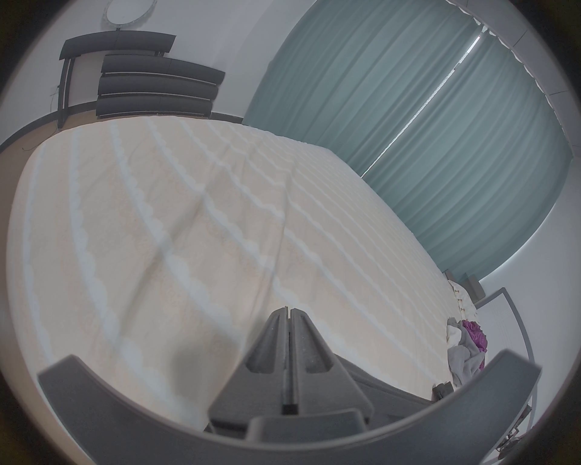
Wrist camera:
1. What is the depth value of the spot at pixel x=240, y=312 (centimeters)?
The spot at pixel x=240, y=312 sits about 13.3 cm away.
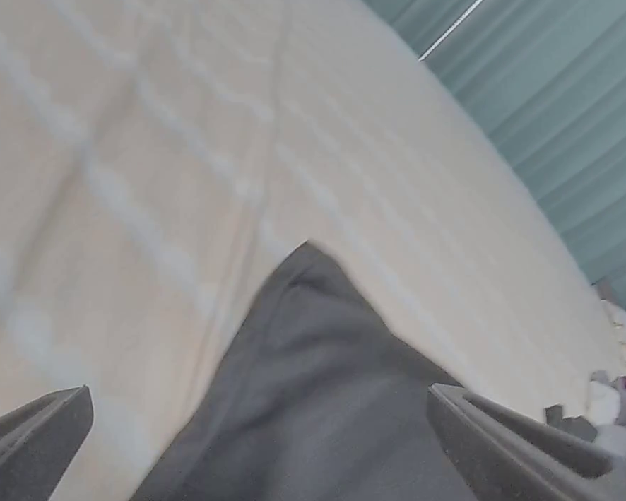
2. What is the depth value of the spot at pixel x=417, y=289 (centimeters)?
The spot at pixel x=417, y=289 sits about 34.3 cm away.
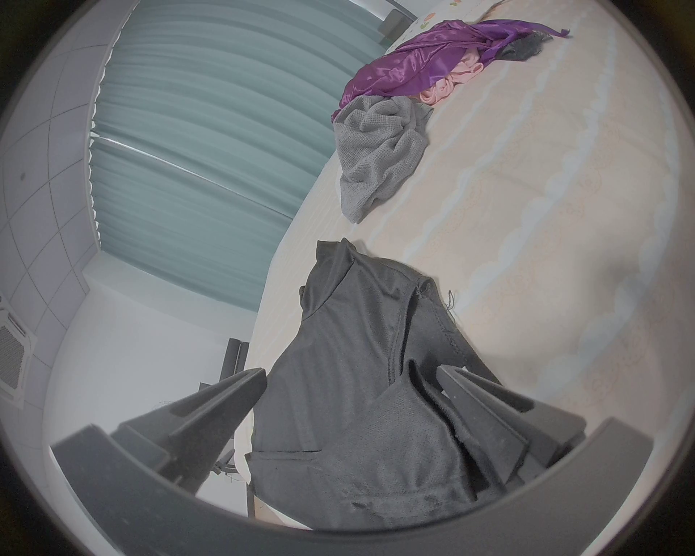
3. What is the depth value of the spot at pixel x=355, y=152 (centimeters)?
The spot at pixel x=355, y=152 sits about 25.1 cm away.
